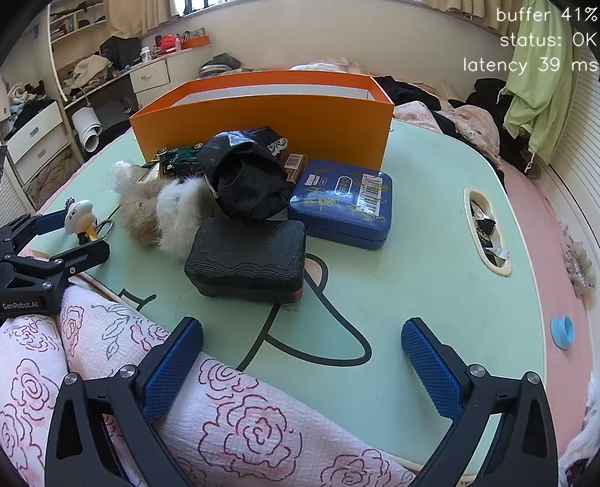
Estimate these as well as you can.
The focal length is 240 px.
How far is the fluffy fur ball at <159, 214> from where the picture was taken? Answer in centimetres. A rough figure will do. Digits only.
11

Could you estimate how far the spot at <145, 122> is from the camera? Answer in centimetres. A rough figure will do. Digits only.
16

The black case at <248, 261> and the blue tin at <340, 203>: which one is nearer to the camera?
black case

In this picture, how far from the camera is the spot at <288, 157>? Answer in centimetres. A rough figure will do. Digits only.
16

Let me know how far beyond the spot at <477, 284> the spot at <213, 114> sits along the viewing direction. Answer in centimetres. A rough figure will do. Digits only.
4

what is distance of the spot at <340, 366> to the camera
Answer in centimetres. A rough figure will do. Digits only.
9

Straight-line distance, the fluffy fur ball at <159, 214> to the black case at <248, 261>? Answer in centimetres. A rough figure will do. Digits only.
6

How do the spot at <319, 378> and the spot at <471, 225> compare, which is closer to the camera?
spot at <319, 378>

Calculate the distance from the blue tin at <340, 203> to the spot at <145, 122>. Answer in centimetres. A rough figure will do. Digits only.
18

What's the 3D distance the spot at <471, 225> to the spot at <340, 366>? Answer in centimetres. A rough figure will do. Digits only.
15

